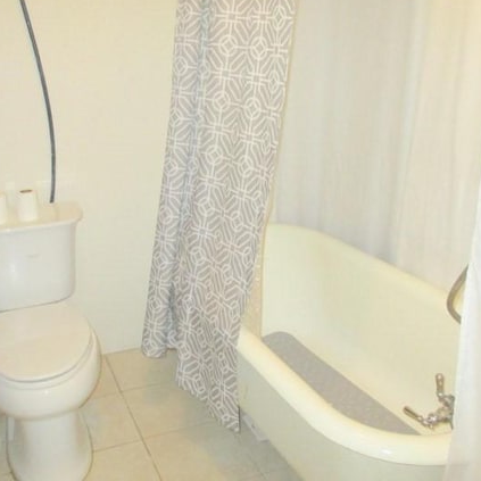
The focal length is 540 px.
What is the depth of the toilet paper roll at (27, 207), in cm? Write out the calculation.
Opposite edges: (25, 189), (29, 222)
Physical size ≈ 12.8 cm
Size in the image = sqrt((29 - 25)^2 + (222 - 189)^2) = 33 px
Distance = focal length * physical size / size in the image = 540 * 12.8 / 33 = 209.5 cm
